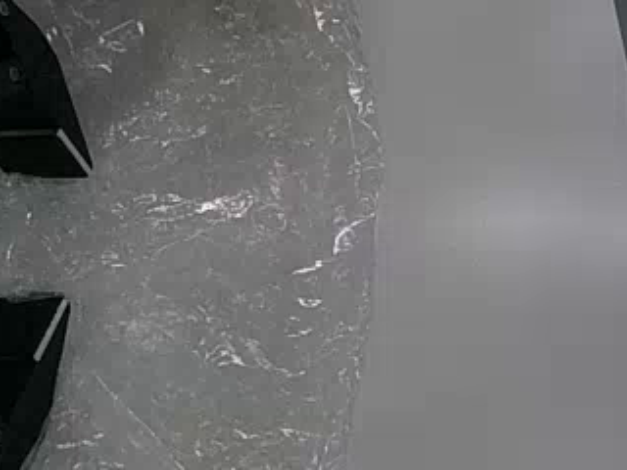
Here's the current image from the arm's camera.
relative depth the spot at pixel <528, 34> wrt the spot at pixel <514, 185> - 4.2cm
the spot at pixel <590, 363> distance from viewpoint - 26.6cm
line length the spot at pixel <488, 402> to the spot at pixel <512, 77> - 20.4cm
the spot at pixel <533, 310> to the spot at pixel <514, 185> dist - 7.4cm
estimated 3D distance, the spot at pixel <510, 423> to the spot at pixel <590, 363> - 8.0cm
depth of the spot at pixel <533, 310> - 25.1cm
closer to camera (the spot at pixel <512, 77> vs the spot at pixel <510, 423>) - The spot at pixel <510, 423>
